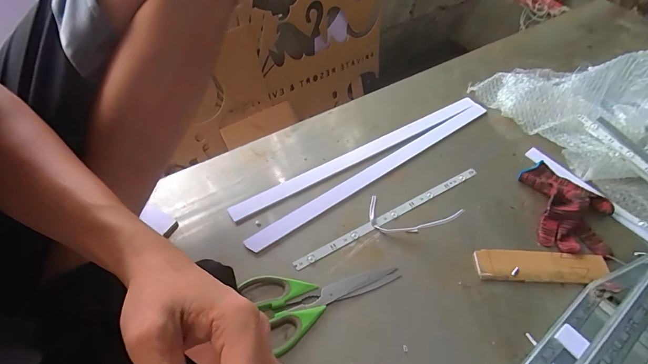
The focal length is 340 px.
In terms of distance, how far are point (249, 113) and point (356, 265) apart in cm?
100.4

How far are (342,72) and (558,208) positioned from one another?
116.7 centimetres

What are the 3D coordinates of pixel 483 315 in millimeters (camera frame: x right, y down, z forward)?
(214, 180, 464)

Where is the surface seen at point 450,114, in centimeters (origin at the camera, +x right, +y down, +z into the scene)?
(25.1, -13.4, 68.4)

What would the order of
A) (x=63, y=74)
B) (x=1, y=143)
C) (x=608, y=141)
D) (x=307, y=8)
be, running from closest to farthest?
1. (x=1, y=143)
2. (x=63, y=74)
3. (x=608, y=141)
4. (x=307, y=8)

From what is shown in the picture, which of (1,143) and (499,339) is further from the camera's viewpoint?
(499,339)

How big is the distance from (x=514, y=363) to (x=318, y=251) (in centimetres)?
28.6

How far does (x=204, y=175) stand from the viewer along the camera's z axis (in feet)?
1.889

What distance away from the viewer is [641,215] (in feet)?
1.836

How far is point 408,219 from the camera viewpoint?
0.541 metres

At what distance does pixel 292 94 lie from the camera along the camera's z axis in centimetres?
141.5

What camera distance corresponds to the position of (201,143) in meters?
1.271

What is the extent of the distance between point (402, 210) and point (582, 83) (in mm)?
490

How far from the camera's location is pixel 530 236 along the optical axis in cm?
53.4

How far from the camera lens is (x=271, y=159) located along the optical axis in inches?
23.88

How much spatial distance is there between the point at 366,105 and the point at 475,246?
34.7 cm

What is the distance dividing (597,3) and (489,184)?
83.2 centimetres

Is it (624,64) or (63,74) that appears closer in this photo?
(63,74)

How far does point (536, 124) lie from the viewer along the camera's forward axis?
656 mm

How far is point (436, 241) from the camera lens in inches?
20.55

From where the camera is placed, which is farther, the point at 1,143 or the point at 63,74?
the point at 63,74

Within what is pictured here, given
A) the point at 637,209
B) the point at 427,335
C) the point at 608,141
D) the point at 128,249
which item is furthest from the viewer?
the point at 608,141

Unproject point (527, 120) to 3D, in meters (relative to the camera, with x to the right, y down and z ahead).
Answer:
(0.392, -0.119, 0.665)
